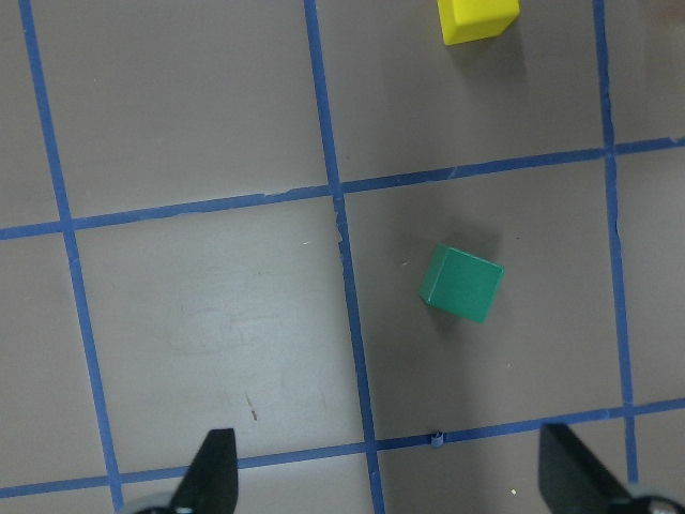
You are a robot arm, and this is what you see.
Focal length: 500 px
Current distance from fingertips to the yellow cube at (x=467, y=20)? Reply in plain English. Straight-line range from the fingertips to the yellow cube at (x=467, y=20): 33.0 cm.
